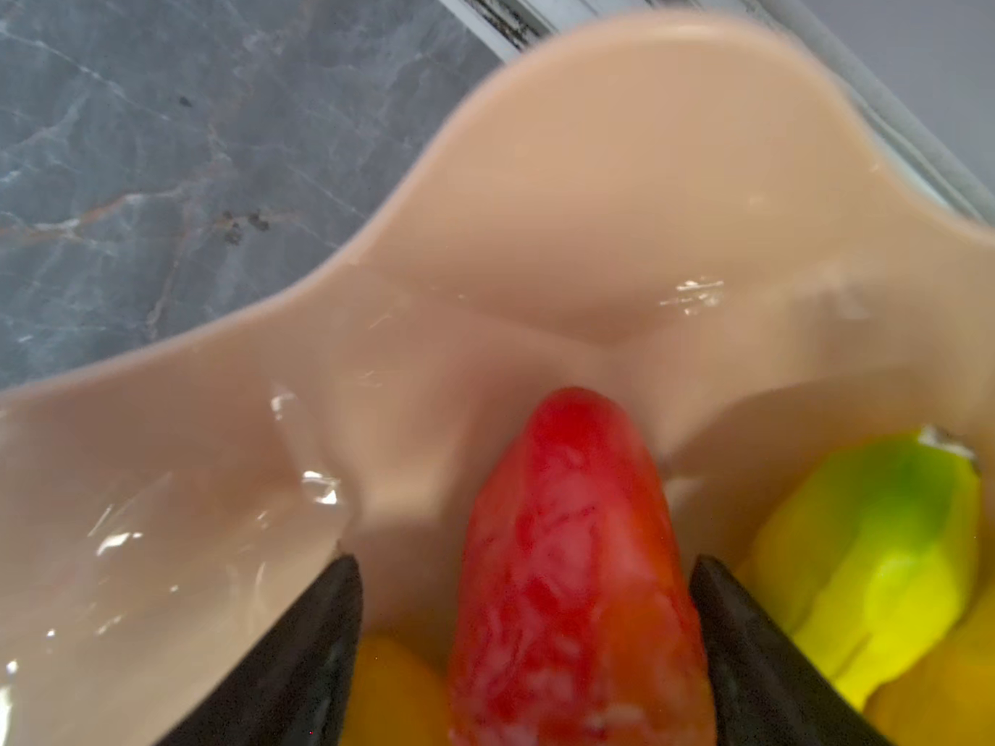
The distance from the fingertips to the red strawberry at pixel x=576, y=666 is 3.2 centimetres.
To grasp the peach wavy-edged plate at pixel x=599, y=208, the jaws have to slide right.
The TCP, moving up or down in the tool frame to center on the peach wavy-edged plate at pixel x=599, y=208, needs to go 7.1 centimetres up.
